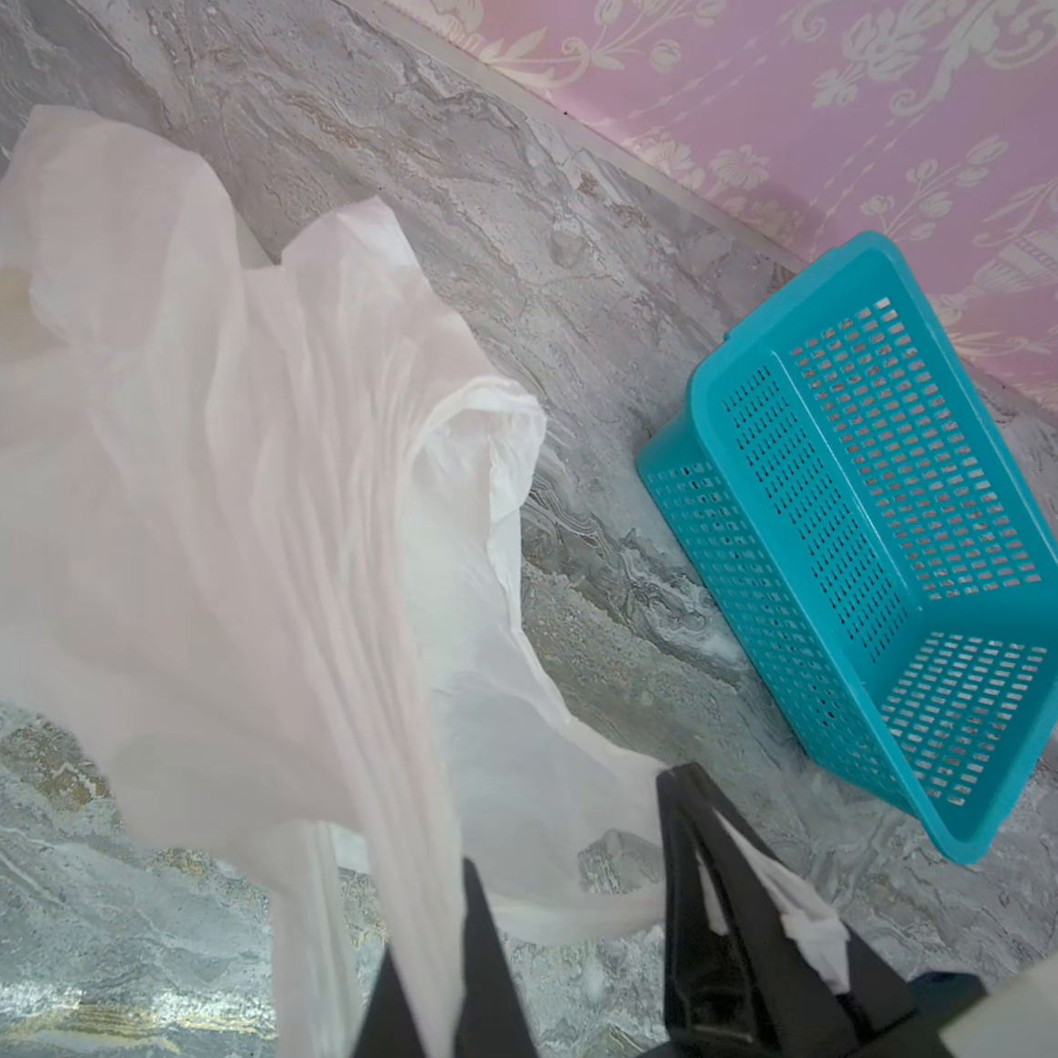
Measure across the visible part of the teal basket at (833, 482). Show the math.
Physical size: about 35.7 cm
Opposite edges: (744, 321), (1023, 786)
Size in the image = sqrt((1023 - 744)^2 + (786 - 321)^2) = 542 px
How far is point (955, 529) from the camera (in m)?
0.519
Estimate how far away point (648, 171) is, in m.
0.527
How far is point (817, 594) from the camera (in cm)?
52.2
